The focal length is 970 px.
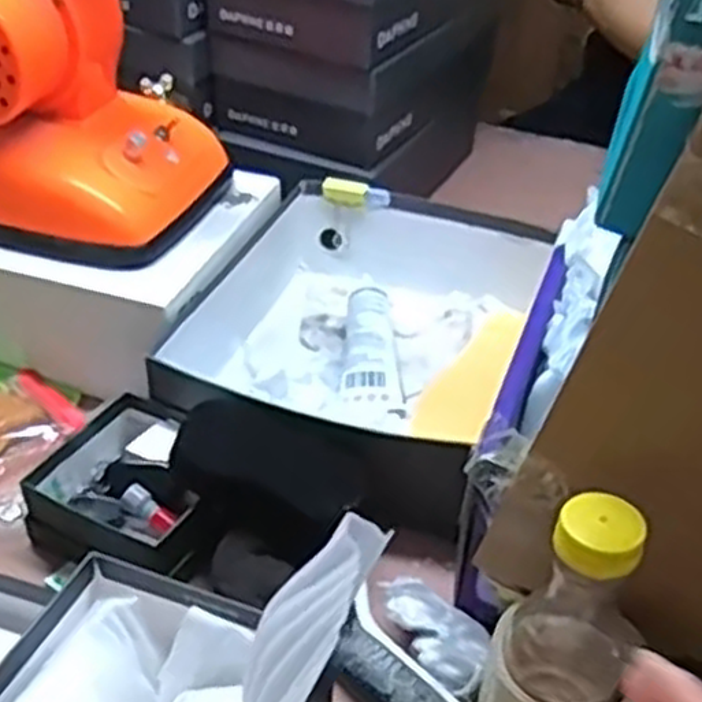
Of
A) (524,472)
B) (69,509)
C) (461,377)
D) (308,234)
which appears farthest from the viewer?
(308,234)

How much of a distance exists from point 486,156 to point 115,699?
86.3 cm

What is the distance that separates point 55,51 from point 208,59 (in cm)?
26.5

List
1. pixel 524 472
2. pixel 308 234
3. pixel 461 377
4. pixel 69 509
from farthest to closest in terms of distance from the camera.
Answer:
pixel 308 234 → pixel 461 377 → pixel 69 509 → pixel 524 472

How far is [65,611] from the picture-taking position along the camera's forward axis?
0.533m

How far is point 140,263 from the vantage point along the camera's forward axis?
78.2cm

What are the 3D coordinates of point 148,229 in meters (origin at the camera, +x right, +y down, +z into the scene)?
(-0.161, -0.096, 0.784)

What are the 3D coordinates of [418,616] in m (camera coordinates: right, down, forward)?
(0.041, 0.163, 0.587)

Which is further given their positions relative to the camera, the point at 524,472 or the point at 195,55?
the point at 195,55

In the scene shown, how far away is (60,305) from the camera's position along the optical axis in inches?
34.29

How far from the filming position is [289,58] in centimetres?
95.6

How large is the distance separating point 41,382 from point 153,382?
0.135 metres

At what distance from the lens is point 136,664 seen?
0.538m

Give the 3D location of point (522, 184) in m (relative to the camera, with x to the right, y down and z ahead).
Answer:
(0.194, -0.188, 1.144)

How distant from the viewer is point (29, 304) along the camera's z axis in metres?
0.867

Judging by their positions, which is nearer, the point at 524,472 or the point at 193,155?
the point at 524,472

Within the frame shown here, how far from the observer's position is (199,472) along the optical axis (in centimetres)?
65.8

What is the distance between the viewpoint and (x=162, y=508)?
2.163 ft

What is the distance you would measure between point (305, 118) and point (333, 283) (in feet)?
0.556

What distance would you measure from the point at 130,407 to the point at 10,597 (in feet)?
0.572

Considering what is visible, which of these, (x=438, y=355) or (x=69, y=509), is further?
(x=438, y=355)

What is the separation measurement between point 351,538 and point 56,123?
51.7cm

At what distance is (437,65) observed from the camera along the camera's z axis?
3.298 feet
